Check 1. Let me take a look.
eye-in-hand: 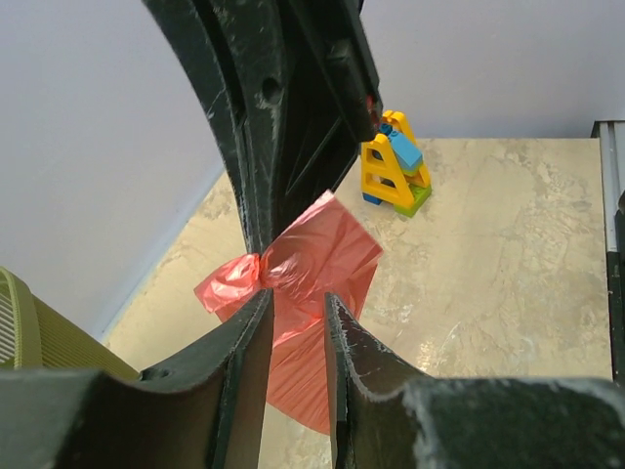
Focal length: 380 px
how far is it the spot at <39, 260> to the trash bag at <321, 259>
About 59.5 centimetres.
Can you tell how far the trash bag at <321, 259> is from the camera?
About 16.1 centimetres.
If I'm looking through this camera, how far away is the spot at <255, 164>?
About 15.2 centimetres.
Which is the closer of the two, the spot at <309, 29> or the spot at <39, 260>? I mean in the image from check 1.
The spot at <309, 29>.
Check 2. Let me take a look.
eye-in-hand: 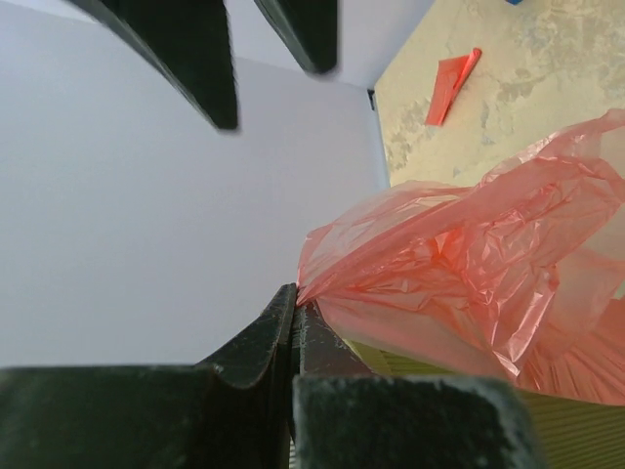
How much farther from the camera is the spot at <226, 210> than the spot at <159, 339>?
About 11.6 centimetres.
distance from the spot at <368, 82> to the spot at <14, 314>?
About 82.2 centimetres.
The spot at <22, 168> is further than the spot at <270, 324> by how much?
About 47.8 centimetres.
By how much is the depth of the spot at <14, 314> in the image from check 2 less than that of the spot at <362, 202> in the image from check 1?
15.5 centimetres.
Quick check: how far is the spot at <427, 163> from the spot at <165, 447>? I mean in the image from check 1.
About 68.8 centimetres.
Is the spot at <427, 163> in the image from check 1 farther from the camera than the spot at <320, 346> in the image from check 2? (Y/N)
Y.
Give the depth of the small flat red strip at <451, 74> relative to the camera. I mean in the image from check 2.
About 60.3 centimetres.
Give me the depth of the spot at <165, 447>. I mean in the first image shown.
About 5.1 centimetres.
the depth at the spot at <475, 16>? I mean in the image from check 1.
About 56.4 centimetres.
